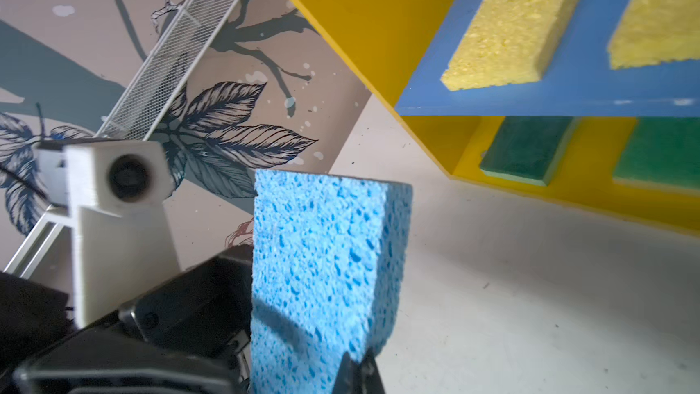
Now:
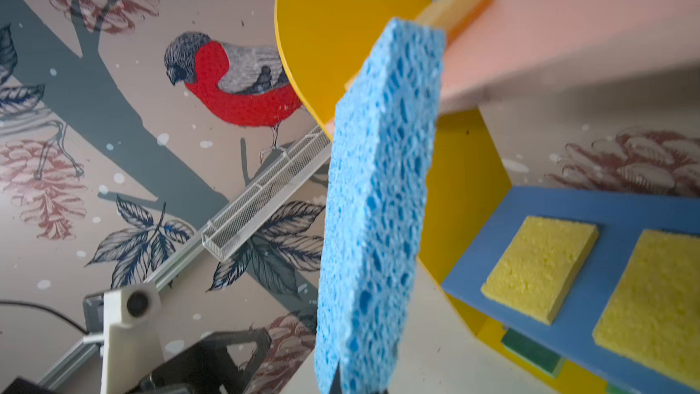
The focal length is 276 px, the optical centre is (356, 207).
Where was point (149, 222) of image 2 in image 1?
[26, 133]
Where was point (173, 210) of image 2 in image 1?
[55, 114]
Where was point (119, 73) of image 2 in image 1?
out of view
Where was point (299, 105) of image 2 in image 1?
out of view
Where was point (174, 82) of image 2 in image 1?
out of view
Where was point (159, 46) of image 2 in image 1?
out of view
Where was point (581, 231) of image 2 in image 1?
out of view
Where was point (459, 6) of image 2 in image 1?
out of view
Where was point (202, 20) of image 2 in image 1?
out of view
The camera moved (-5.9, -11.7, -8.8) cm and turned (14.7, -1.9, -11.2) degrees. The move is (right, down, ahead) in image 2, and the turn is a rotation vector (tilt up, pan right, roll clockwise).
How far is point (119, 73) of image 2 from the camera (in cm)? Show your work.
Match in image 1: out of view, so can't triangulate
Depth by eye ≈ 51.2 cm
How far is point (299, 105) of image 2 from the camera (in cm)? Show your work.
Match in image 1: out of view, so can't triangulate
Depth by eye ≈ 67.6 cm
